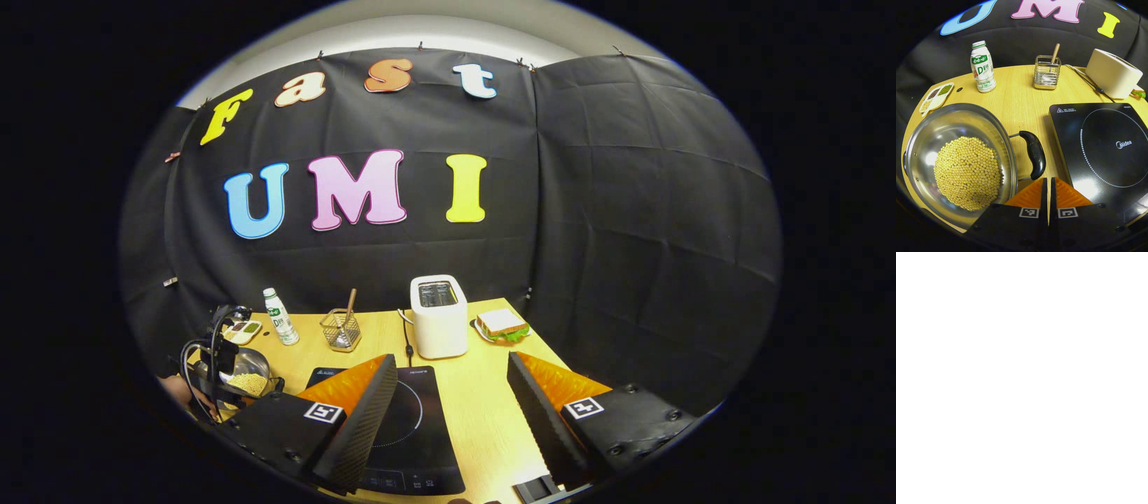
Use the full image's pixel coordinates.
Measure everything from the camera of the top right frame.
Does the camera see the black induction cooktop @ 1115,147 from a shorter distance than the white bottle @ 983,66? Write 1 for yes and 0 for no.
1

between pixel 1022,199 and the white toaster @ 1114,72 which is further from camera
Of pixel 1022,199 and the white toaster @ 1114,72, the one farther from the camera is the white toaster @ 1114,72.

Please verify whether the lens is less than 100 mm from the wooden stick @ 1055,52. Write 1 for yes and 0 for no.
0

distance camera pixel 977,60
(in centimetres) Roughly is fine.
Pixel 977,60 lies at roughly 25 cm from the camera.

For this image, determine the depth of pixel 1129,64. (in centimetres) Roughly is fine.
The camera is separated from pixel 1129,64 by 20 cm.

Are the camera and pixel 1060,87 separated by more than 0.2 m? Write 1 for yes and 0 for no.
1

